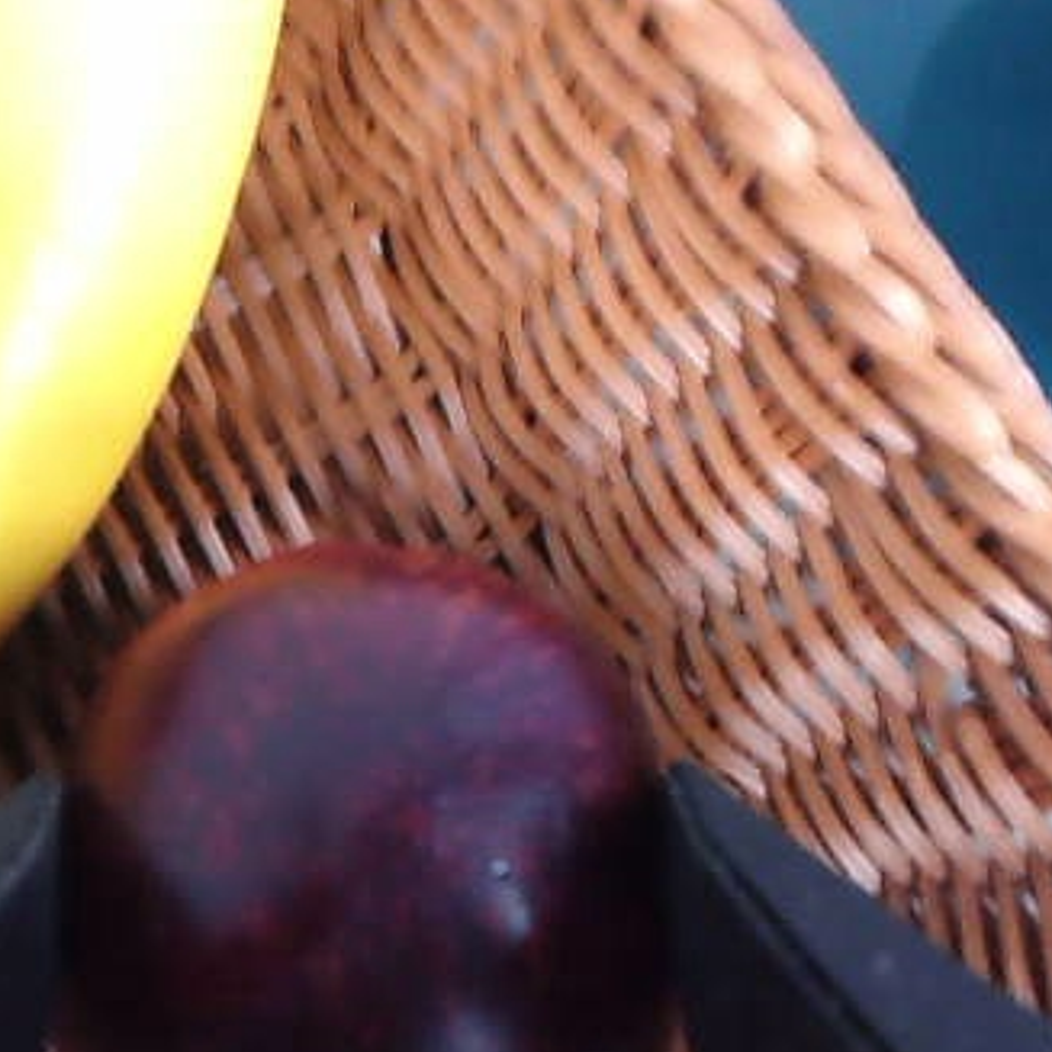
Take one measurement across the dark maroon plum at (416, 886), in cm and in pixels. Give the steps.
Physical size ≈ 4.7 cm
Edge pixels: (62, 886), (657, 886)
Size in the image = 657 - 62 = 595 px
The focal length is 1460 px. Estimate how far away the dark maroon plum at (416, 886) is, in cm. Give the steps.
Distance from the camera = focal length × physical size / size in the image = 1460 × 4.7 / 595 = 11.5 cm
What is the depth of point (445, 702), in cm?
11.6
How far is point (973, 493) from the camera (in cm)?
13.6
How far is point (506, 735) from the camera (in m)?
0.114
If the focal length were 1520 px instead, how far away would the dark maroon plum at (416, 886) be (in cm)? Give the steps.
Distance from the camera = focal length × physical size / size in the image = 1520 × 4.7 / 595 = 12.0 cm
